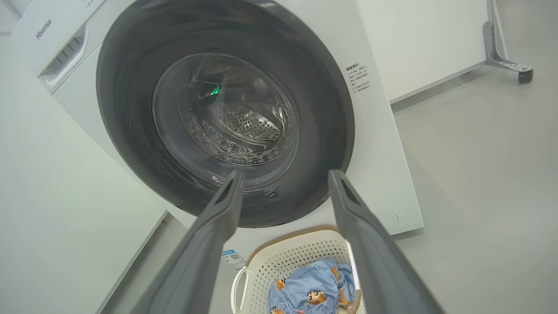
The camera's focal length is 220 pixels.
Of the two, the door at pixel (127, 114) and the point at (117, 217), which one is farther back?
The point at (117, 217)
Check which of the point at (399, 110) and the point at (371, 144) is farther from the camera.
The point at (399, 110)
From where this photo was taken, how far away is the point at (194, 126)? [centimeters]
About 45.9cm
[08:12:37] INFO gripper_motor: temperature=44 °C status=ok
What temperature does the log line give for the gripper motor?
The log line gives a gripper motor temperature of 44 °C.
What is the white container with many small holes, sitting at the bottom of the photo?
Basket
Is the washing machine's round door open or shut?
The washing machine's round door is shut.
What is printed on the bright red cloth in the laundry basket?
The cloth in the basket is blue, not red, and it has orange-and-white cartoon-like figures on it.
